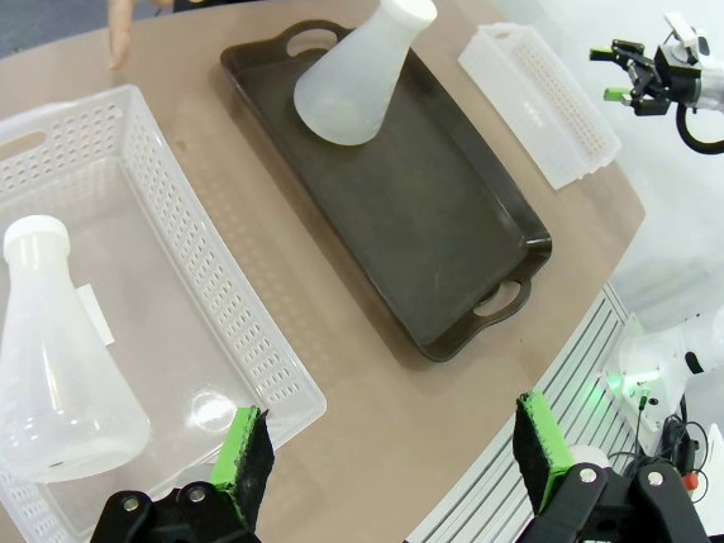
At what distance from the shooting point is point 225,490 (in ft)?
0.330

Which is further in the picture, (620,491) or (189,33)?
(189,33)

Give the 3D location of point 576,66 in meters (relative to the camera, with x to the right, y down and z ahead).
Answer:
(0.735, -0.713, 1.355)

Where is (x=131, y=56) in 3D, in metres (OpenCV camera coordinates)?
(-0.240, -0.224, 0.398)

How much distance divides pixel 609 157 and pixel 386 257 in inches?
18.95

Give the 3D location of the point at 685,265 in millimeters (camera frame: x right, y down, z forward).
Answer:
(1160, -29, 1362)

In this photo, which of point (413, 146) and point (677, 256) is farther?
point (677, 256)

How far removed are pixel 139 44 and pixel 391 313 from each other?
38.4 cm

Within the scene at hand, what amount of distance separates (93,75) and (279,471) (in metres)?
0.405

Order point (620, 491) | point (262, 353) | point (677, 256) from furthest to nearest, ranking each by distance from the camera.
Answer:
point (677, 256) → point (262, 353) → point (620, 491)

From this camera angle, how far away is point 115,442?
21.3cm

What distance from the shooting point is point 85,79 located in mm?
364

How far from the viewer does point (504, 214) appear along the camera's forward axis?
1.890 ft

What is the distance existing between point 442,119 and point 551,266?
24.9cm

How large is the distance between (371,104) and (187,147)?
7.24 inches

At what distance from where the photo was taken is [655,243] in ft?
4.669

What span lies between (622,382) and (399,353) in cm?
63.0

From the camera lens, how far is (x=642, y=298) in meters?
1.535

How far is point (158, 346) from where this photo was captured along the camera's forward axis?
31.9 centimetres

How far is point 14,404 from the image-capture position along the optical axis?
18.7 cm

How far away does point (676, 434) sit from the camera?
87.4cm

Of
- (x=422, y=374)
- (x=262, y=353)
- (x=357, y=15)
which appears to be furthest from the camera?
(x=357, y=15)

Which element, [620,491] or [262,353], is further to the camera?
[262,353]
